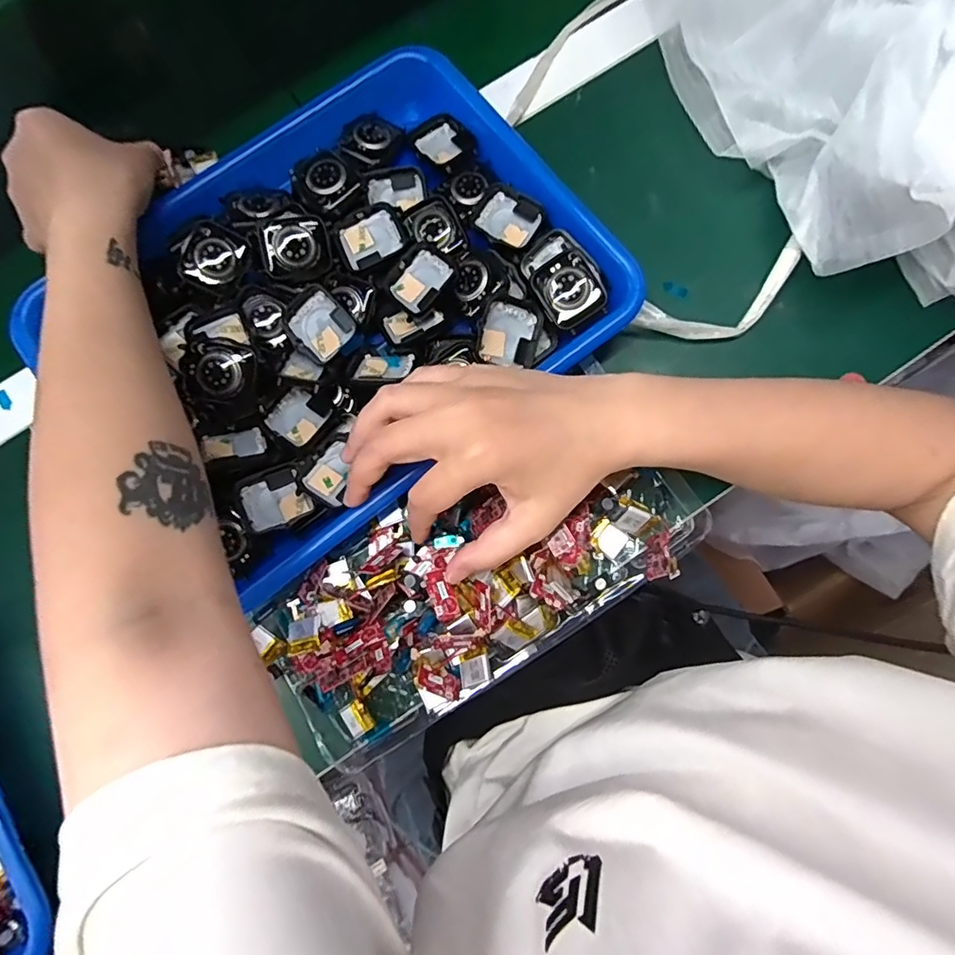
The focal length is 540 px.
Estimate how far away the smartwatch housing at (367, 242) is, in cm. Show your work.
Edge pixels: (339, 250), (401, 222)
Physical size ≈ 4.3 cm
Apparent size = √((401 − 339)² + (250 − 222)²) = 68 px
Distance = focal length × physical size / apparent size = 540 × 4.3 / 68 = 34.1 cm
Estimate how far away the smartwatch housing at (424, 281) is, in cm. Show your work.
Edge pixels: (442, 256), (400, 305)
Physical size ≈ 4.0 cm
Apparent size = √((442 − 400)² + (305 − 256)²) = 65 px
Distance = focal length × physical size / apparent size = 540 × 4.0 / 65 = 33.2 cm
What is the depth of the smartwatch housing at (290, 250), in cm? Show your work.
Edge pixels: (260, 250), (330, 250)
Physical size ≈ 4.3 cm
Apparent size = 330 − 260 = 70 px
Distance = focal length × physical size / apparent size = 540 × 4.3 / 70 = 33.2 cm
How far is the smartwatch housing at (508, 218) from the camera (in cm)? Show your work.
Edge pixels: (481, 203), (536, 233)
Physical size ≈ 4.0 cm
Apparent size = √((536 − 481)² + (233 − 203)²) = 63 px
Distance = focal length × physical size / apparent size = 540 × 4.0 / 63 = 34.3 cm
